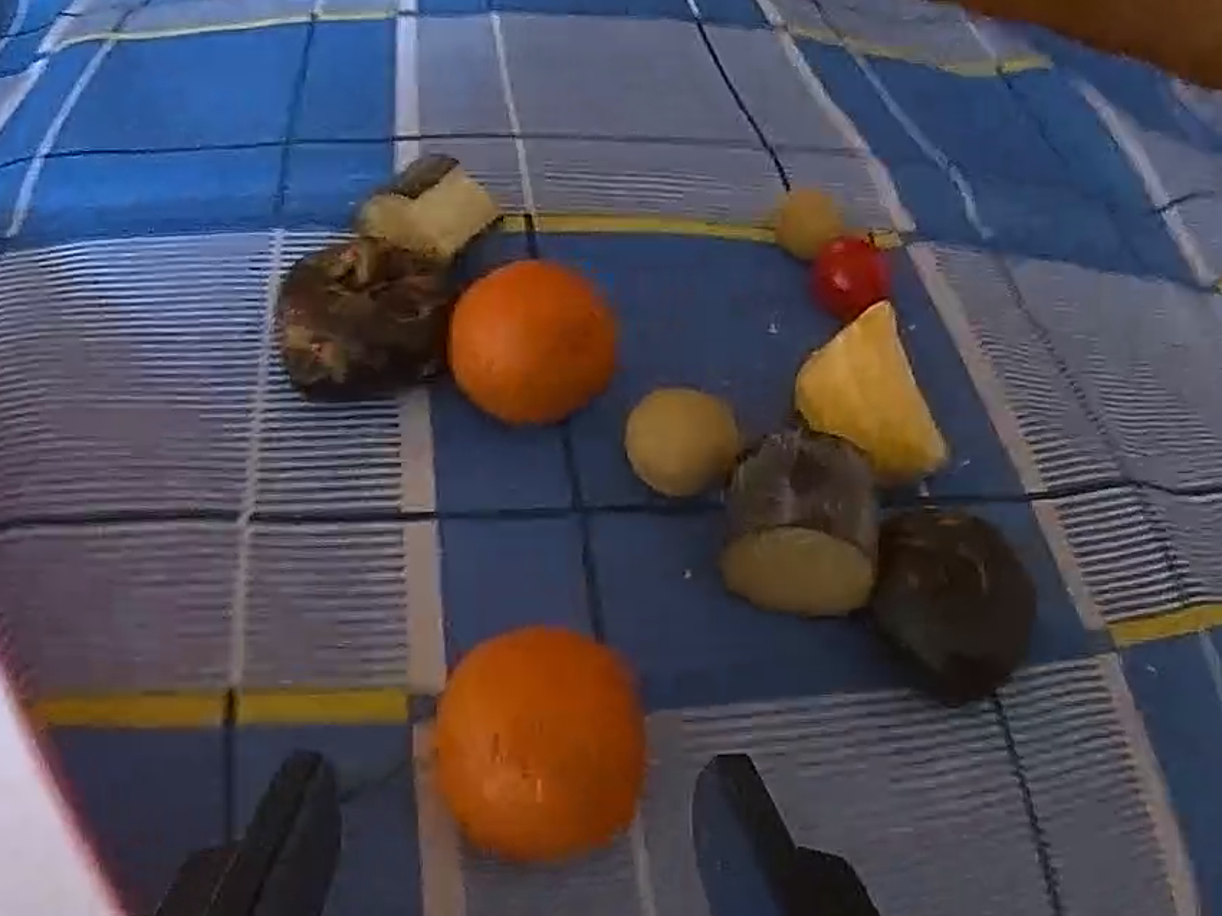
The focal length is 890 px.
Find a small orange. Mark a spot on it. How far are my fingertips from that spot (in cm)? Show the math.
Where the fingertips would meet: pixel (513, 771), depth ≈ 13.1 cm
Small orange: pixel (541, 747), depth ≈ 14.0 cm
Ahead = object depth − fingertip depth = 14.0 − 13.1 = 0.9 cm
Right of the fingertips ≈ 0.4 cm
Down from the fingertips ≈ -0.1 cm
Distance = √(ahead² + right² + down²) = √(0.9² + 0.4² + (-0.1)²) = 1.0 cm
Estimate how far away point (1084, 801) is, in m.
0.17
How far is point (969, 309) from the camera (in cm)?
26.1
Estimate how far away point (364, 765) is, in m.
0.17
